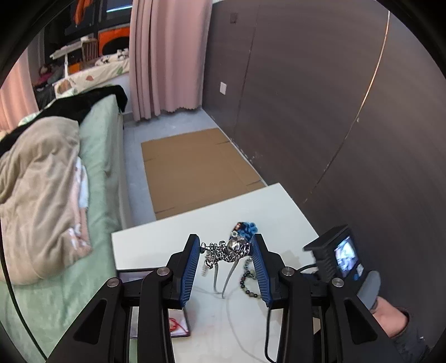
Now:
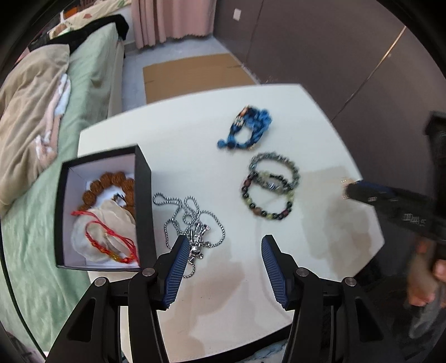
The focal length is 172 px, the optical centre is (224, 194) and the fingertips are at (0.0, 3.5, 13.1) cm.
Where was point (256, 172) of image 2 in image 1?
[249, 270]
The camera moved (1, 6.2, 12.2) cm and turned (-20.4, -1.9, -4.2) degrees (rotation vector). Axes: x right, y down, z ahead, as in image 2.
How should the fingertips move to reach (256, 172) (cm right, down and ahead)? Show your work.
Same point in image 1: (249, 270)
Lens distortion: too large to triangulate
Depth ≈ 20.7 cm
Right of the camera ≈ 4.0 cm
Down from the camera ≈ -2.7 cm
Offset = (right, down, depth) - fingertips = (4.0, -2.7, 20.7) - (0.0, 3.5, 13.1) = (4.0, -6.2, 7.6) cm
Between the fingers? no
